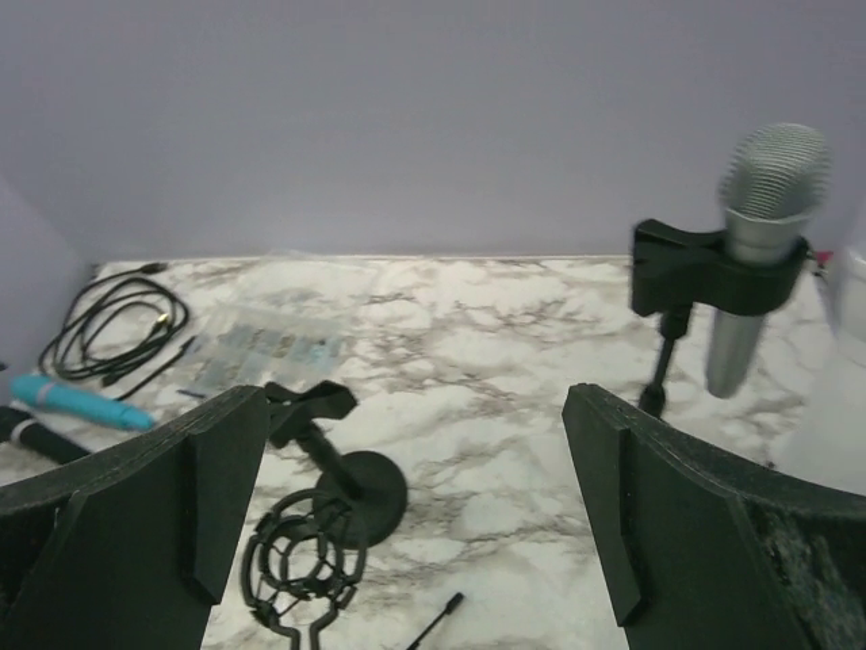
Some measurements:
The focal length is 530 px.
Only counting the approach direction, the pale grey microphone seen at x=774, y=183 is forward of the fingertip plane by 13.5 cm.
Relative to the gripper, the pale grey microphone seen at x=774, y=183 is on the right.
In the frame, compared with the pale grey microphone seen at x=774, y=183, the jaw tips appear lower.
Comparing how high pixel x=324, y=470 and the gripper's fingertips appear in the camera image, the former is lower.
